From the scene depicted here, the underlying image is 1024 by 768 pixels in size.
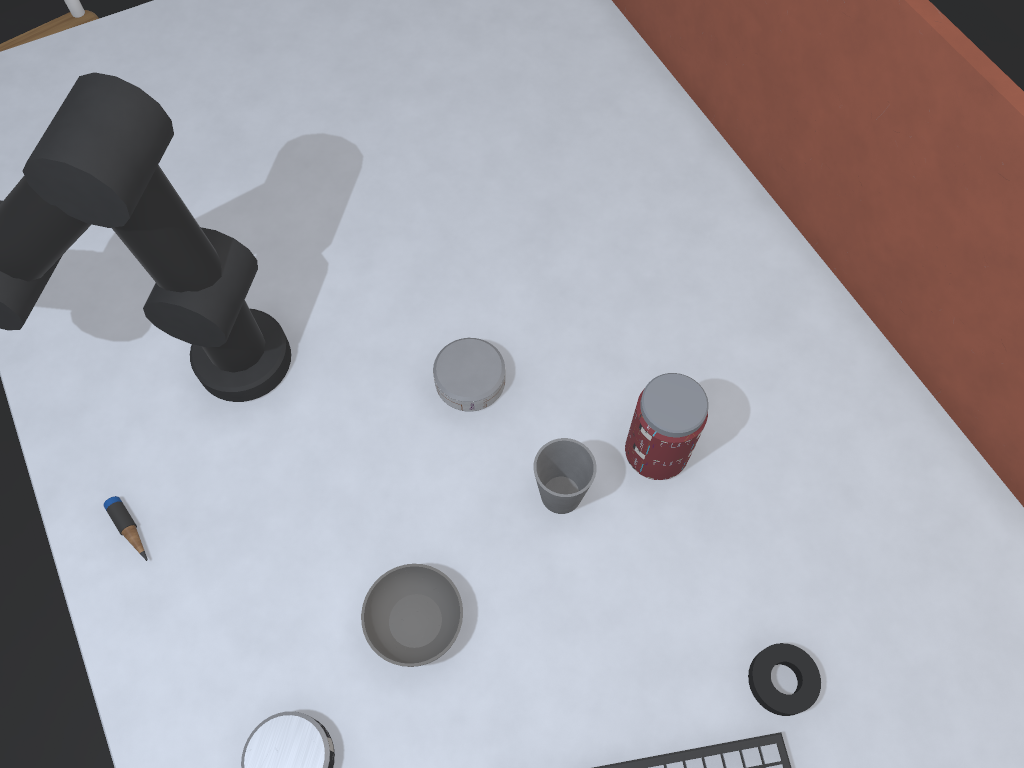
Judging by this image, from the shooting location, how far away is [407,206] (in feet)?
3.890

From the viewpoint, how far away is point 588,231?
116.6cm

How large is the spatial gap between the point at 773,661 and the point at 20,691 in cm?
154.5

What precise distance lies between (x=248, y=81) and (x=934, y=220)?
940 mm

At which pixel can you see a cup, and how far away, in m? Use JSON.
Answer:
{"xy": [564, 474], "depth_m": 1.004}

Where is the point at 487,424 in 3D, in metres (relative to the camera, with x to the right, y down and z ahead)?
(-0.029, 0.048, 1.043)

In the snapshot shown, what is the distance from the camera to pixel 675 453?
0.933 m

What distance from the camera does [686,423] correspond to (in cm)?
89.4

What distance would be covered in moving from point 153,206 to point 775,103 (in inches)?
29.13

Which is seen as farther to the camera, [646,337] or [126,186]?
[646,337]

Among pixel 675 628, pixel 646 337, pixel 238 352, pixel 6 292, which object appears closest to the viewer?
pixel 6 292

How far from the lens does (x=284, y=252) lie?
115.3 centimetres

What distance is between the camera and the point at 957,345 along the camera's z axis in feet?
3.220

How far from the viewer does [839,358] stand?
108.1 cm

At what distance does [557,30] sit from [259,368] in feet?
2.280

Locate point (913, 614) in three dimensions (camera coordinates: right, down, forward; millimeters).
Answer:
(428, 245, 942)

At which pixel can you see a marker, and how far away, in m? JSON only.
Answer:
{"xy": [124, 523], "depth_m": 0.971}

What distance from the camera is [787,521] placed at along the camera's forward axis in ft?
3.244

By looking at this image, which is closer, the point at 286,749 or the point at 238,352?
the point at 286,749
